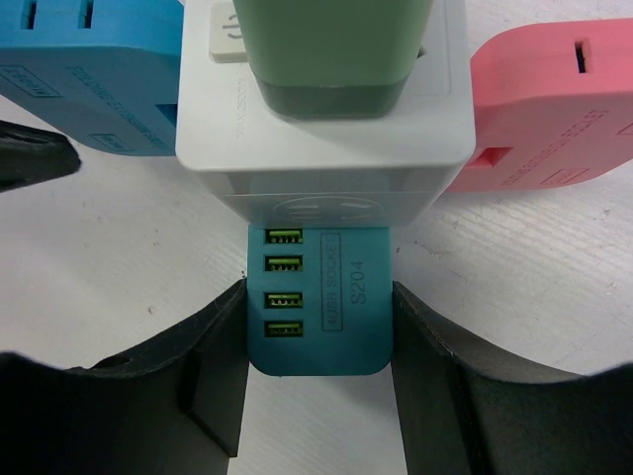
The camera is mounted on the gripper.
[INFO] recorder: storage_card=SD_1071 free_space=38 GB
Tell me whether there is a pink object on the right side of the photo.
Yes, there is a pink object on the right side.

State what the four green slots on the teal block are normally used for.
Plugging in USB cables

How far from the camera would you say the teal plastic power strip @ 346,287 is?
127 millimetres

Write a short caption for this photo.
A gripper's dark fingers close around a teal block beside white, blue and pink blocks on a pale surface.

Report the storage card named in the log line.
The storage card is SD_1071.

